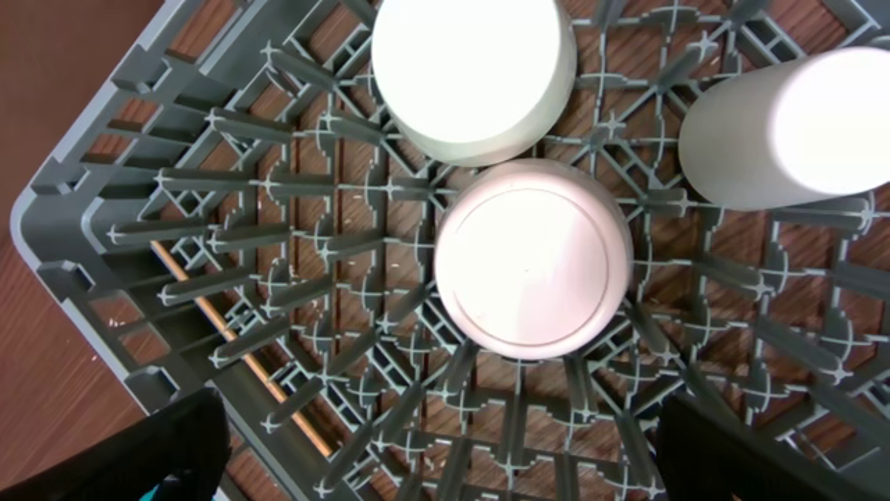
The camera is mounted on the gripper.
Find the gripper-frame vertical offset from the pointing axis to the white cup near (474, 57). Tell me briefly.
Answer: Shift 0.064 metres up.
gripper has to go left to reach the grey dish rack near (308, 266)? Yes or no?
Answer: Yes.
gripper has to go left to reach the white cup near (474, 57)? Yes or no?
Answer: No.
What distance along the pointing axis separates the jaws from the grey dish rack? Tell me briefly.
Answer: Roughly 0.249 metres ahead of the tips.
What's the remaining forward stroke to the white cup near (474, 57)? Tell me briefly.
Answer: 0.175 metres along the approach axis.
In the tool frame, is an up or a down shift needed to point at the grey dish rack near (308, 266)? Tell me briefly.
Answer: Go down.
